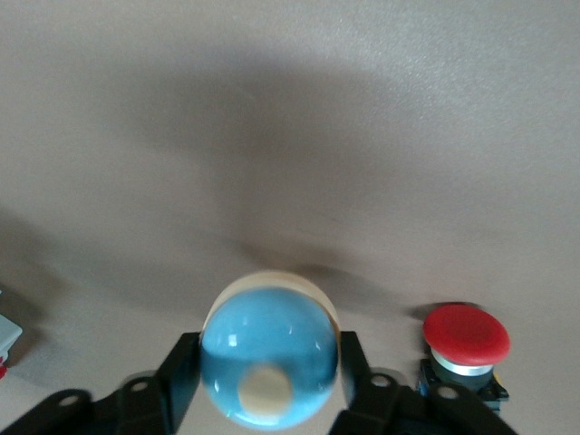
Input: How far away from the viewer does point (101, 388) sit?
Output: About 22cm
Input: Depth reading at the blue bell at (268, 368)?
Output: About 12cm
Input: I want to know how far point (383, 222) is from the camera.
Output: About 17cm
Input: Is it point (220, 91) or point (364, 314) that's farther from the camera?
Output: Point (364, 314)
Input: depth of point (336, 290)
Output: About 18cm
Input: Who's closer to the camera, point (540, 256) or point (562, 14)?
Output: Point (562, 14)
